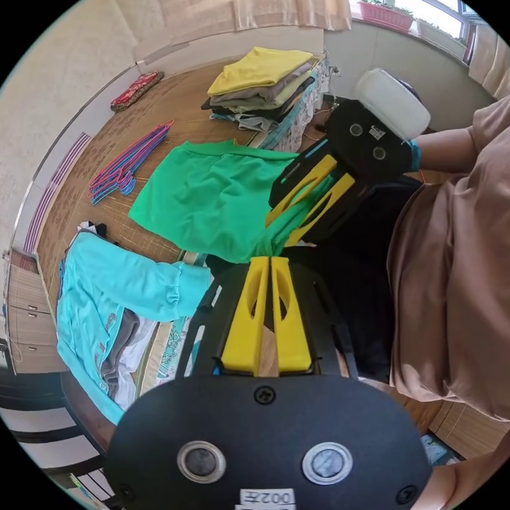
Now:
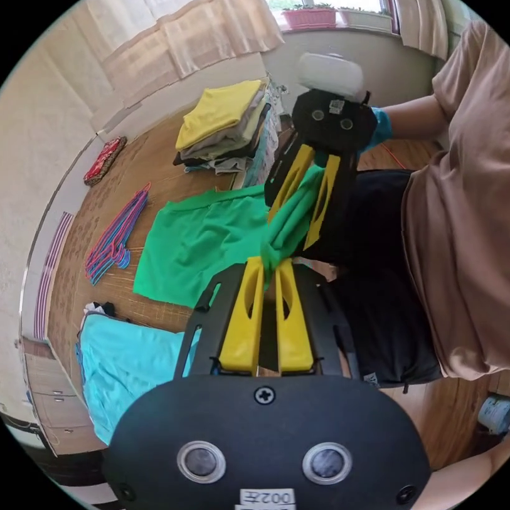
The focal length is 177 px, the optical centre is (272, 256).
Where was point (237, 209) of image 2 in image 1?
[246, 165]
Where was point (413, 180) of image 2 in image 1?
[423, 189]
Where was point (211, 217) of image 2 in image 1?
[219, 166]
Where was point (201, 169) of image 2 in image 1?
[226, 119]
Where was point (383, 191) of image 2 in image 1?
[388, 191]
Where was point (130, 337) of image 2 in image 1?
[113, 258]
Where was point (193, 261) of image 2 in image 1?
[190, 201]
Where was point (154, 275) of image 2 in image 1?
[151, 206]
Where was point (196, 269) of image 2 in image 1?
[191, 209]
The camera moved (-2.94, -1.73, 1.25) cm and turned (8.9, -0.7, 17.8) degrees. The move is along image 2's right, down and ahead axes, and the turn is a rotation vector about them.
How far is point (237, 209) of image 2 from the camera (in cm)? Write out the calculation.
Match in image 1: (246, 165)
Lens distortion: too large to triangulate
Estimated depth ≈ 42.6 cm
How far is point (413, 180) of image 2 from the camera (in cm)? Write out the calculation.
Match in image 1: (423, 189)
Lens distortion: too large to triangulate
Estimated depth ≈ 24.8 cm
